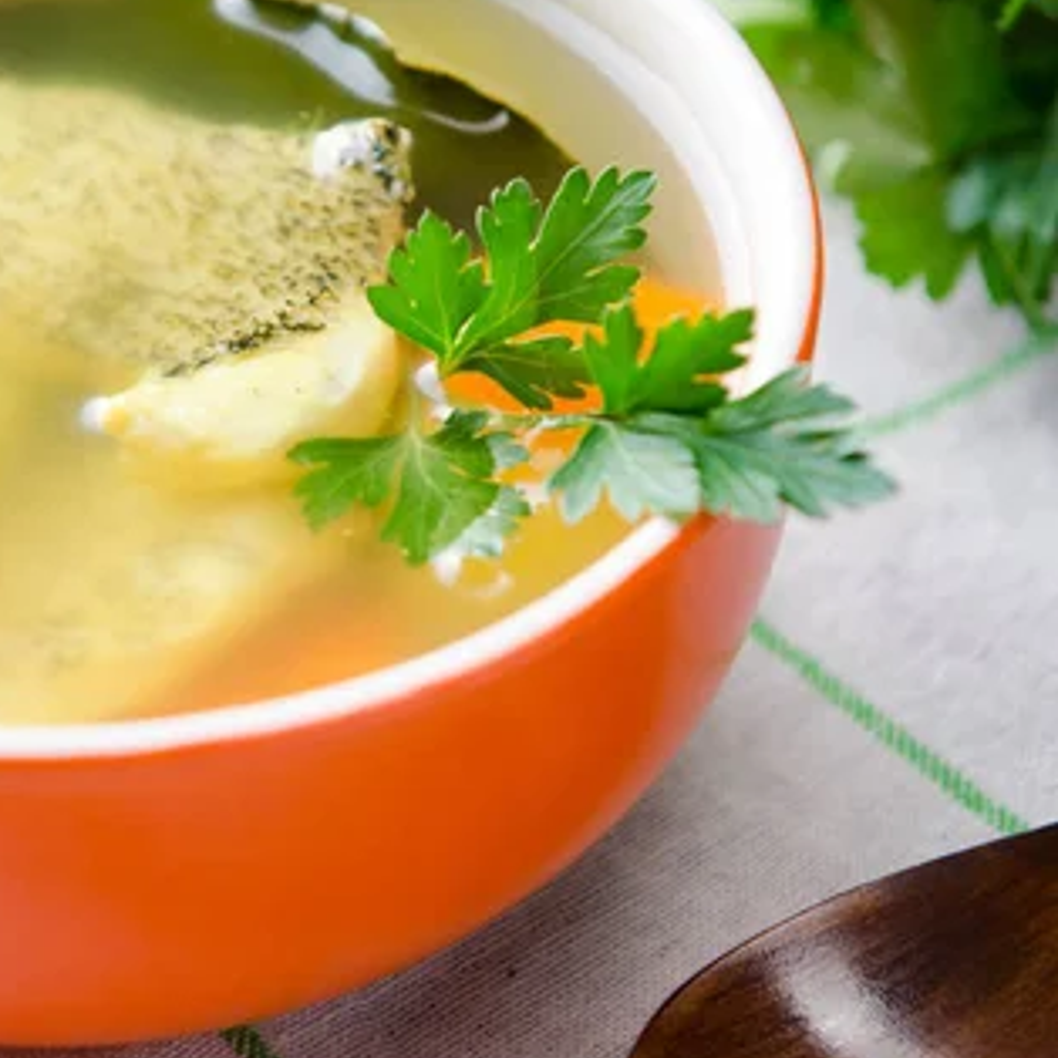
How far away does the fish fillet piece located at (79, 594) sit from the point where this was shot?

About 14.2 inches

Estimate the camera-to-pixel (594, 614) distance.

About 12.8 inches

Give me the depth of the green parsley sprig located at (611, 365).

About 13.5 inches

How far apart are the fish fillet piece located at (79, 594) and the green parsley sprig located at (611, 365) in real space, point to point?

About 2.3 inches

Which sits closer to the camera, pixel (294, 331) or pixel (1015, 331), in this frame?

Pixel (294, 331)

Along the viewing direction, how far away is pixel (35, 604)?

About 14.2 inches

